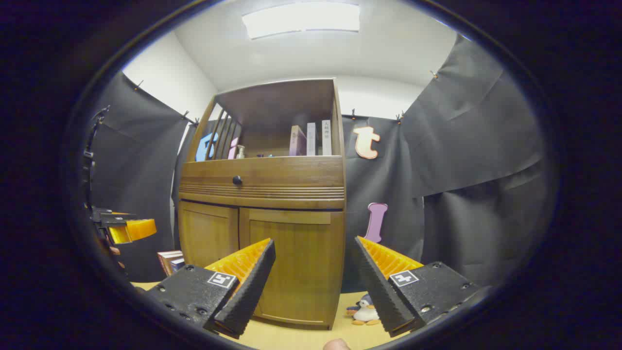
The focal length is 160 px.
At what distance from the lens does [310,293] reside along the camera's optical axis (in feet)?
1.022

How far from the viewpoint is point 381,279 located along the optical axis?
68 millimetres

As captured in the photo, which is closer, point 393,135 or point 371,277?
point 371,277

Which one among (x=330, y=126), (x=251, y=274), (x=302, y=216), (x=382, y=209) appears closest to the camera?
(x=251, y=274)

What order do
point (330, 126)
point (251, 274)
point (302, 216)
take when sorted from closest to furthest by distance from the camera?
point (251, 274) < point (302, 216) < point (330, 126)

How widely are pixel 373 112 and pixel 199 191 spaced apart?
1.437 metres

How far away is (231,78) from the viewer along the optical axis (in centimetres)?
177.1

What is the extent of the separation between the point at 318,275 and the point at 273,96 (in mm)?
810

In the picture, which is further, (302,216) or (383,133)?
(383,133)

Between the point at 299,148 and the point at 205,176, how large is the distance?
41.6 cm

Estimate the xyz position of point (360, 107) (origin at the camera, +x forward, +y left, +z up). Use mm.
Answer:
(1272, -449, 750)

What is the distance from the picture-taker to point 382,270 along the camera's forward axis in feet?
0.262

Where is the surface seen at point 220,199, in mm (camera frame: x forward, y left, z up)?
(382, 258, -67)

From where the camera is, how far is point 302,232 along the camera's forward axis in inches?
13.87

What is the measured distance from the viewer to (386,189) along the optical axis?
94.8 centimetres

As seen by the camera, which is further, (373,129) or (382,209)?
(373,129)

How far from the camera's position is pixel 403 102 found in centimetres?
143.9

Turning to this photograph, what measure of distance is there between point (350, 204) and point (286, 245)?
676 mm

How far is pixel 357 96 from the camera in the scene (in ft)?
5.026

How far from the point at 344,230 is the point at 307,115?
2.219 feet

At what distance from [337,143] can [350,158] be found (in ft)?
1.954

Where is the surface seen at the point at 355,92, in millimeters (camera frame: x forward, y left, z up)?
(1563, -526, 1171)

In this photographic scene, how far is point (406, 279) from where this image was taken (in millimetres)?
58
